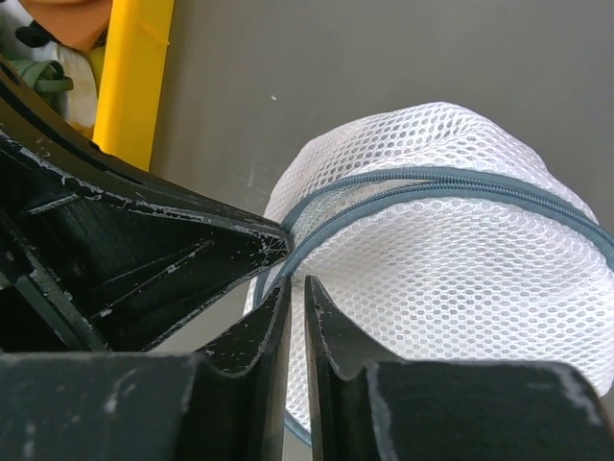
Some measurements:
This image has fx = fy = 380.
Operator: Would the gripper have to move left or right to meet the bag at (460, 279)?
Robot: Right
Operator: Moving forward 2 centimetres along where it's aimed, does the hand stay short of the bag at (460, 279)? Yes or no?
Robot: No
